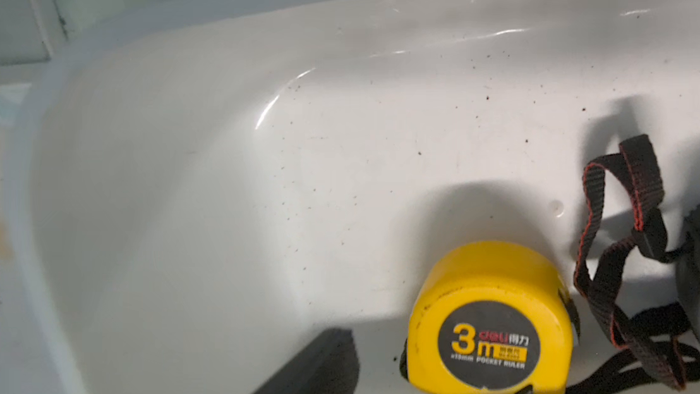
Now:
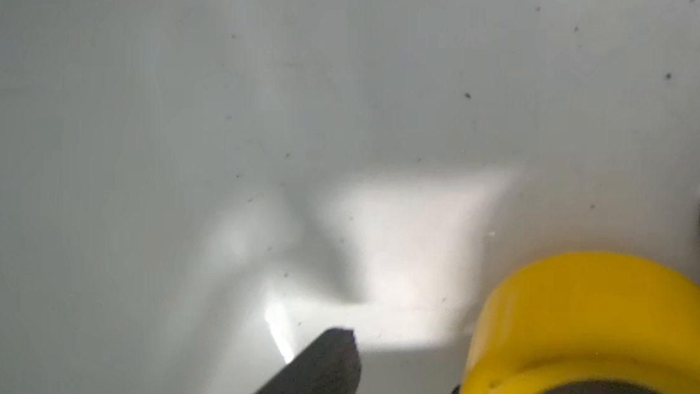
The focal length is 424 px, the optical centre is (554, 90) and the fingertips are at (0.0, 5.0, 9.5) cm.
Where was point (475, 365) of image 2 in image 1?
[418, 305]
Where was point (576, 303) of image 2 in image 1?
[475, 265]
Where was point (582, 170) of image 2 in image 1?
[484, 194]
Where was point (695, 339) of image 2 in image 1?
[535, 278]
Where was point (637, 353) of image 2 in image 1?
[501, 282]
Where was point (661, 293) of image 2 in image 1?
[521, 257]
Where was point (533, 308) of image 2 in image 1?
[450, 264]
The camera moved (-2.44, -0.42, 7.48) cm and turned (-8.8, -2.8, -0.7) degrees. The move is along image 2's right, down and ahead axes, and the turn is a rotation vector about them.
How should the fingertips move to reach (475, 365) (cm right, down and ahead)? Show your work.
Match in image 1: (418, 305)
Lens distortion: small
With the camera's turn undone = (418, 305) rotated by (8.8, 2.8, 0.7) degrees = (446, 225)
Disparity in y = 225 − 365 = -140 px
Pixels from centre = 225 − 90 = 135 px
Depth = (focal length × move down − pixels from centre × move ahead) ÷ disparity = (424 × (-0.42) − 135 × 7.48) ÷ (-140) = (-178.08 − 1009.8) ÷ (-140) = -1187.88 ÷ (-140) = 8.5 cm
Right of the camera ≈ -1.6 cm
Down from the camera ≈ 5.1 cm
From the fingertips = (right, down, depth) − fingertips = (-1.6, 5.1, 8.5) − (0.0, 5.0, 9.5) = (-1.6, 0.1, -1.0) cm
Would closing now pinch that exact spot? yes
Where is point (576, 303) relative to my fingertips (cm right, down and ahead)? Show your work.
Match in image 1: (475, 265)
Lens distortion: small
With the camera's turn undone = (475, 265) rotated by (8.8, 2.8, 0.7) degrees = (498, 191)
Disparity in y = 191 − 303 = -112 px
Pixels from centre = 191 − 90 = 101 px
Depth = (focal length × move down − pixels from centre × move ahead) ÷ disparity = (424 × (-0.42) − 101 × 7.48) ÷ (-112) = (-178.08 − 755.48) ÷ (-112) = -933.56 ÷ (-112) = 8.3 cm
Right of the camera ≈ 0.5 cm
Down from the camera ≈ 3.9 cm
From the fingertips = (right, down, depth) − fingertips = (0.5, 3.9, 8.3) − (0.0, 5.0, 9.5) = (0.5, -1.1, -1.2) cm
Would closing now pinch that exact spot? maybe
